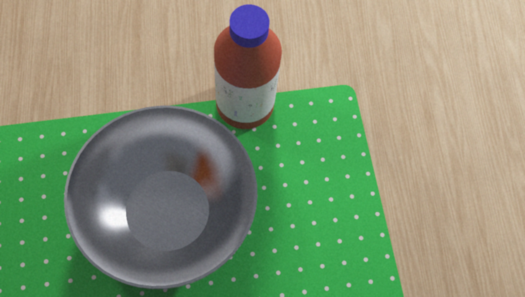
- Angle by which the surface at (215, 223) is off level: 35 deg
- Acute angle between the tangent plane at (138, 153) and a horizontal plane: 41 deg
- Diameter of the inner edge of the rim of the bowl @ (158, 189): 0.149 m
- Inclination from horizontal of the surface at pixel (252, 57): 62 deg
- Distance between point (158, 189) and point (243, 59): 0.149 m
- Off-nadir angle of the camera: 22 deg
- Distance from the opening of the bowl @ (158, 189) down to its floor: 0.051 m
